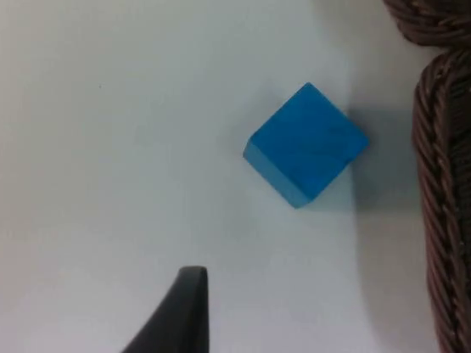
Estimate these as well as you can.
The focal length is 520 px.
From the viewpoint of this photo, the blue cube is 287 millimetres away.
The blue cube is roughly 63 millimetres across.
